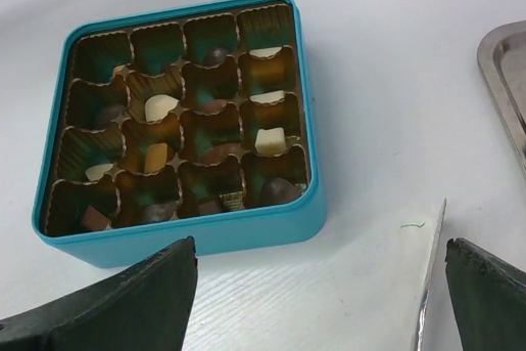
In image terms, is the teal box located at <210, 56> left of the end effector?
Yes.
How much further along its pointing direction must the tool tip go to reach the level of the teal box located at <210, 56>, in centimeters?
23.1
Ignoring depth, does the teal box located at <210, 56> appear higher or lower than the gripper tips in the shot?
Higher.
